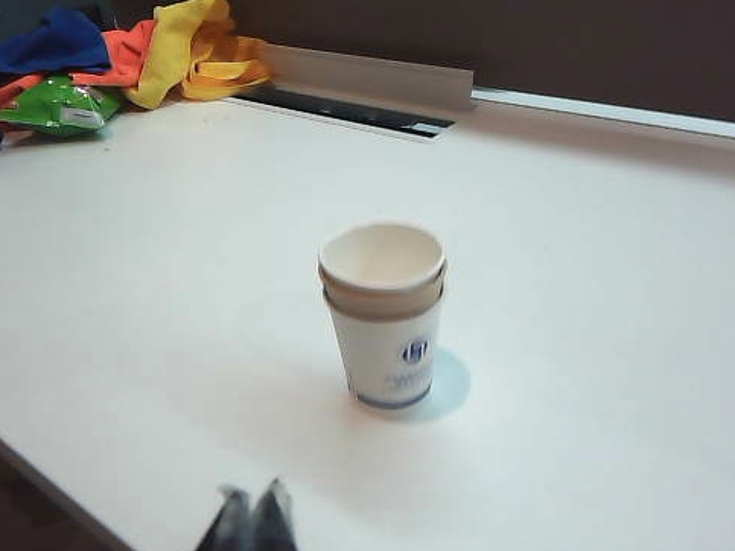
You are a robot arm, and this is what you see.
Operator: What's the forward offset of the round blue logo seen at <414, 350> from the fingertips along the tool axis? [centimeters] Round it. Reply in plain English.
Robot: Close to 25 cm.
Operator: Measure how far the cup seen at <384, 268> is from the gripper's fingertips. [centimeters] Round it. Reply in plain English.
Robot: Close to 36 cm.
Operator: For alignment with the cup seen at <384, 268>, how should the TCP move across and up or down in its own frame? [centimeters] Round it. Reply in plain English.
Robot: The in-plane displacement from the gripper axis to the cup seen at <384, 268> amounts to 4 cm right and 18 cm down.
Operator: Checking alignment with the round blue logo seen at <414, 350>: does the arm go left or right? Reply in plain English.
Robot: From what I can see, right.
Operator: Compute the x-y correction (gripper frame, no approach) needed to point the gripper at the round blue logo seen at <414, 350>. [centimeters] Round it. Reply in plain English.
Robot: The gripper should go 6 cm right and 20 cm down.
